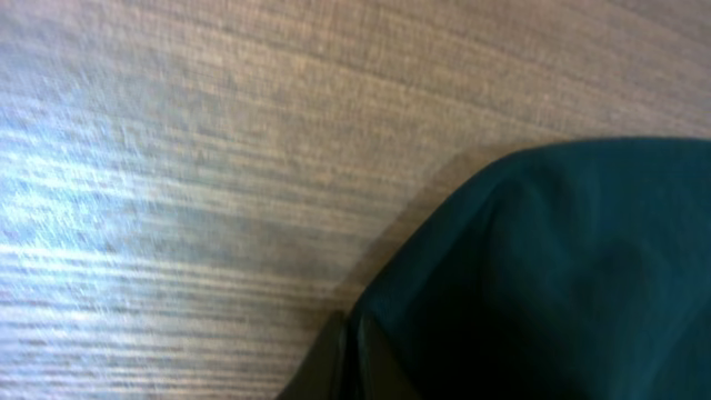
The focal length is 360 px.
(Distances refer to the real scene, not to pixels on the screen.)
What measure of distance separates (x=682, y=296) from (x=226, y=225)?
0.585ft

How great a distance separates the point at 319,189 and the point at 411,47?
64mm

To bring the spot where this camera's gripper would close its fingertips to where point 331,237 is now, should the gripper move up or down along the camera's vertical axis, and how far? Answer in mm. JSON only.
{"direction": "up", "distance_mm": 23}

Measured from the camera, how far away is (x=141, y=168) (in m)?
0.10

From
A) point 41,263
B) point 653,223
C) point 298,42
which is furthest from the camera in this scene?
point 653,223

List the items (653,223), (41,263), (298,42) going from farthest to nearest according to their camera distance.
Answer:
(653,223), (298,42), (41,263)

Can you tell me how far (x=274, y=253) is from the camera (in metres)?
0.10

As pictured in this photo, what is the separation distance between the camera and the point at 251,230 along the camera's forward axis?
0.10 m

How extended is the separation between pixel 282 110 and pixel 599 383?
0.462 ft

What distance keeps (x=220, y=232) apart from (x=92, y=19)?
0.07 m

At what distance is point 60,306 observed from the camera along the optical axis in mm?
85

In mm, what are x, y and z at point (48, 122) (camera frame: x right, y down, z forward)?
(-79, -20, 92)

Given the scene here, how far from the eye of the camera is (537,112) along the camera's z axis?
14.2cm

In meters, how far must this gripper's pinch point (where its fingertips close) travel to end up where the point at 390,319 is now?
0.02

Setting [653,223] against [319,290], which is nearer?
[319,290]

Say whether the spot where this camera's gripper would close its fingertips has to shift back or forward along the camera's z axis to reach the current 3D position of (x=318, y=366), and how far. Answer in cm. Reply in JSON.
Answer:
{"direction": "back", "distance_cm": 3.0}

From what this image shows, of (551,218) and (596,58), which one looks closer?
(551,218)

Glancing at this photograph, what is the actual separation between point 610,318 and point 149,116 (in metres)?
0.17

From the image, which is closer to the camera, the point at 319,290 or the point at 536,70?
the point at 319,290

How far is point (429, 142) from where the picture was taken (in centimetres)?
12.5

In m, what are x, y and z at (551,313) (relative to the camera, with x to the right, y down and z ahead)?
(0.066, 0.038, 0.121)

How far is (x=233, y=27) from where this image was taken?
0.11 meters

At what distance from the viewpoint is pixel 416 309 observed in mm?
109

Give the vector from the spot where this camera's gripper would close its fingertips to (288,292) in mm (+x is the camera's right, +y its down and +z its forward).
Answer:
(-18, -8, 6)

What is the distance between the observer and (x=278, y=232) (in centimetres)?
10.4

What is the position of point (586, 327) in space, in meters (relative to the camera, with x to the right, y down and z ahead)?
(0.080, 0.044, 0.125)
